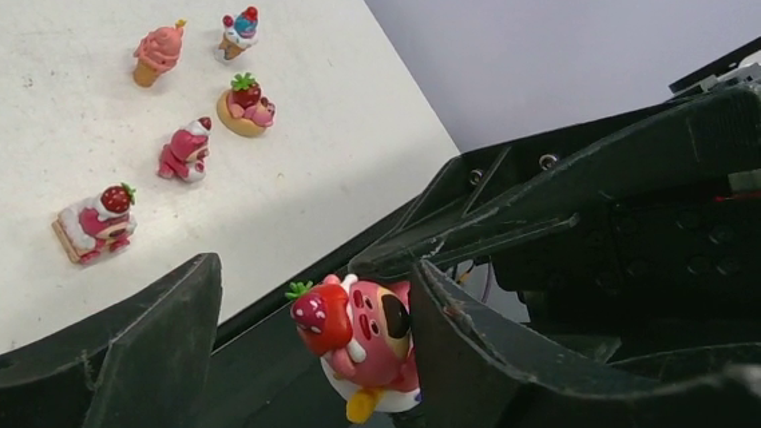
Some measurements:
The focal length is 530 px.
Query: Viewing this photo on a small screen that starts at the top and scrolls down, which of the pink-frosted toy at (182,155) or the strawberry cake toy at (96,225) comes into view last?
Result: The strawberry cake toy.
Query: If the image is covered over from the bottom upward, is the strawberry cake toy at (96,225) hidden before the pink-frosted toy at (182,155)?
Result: Yes.
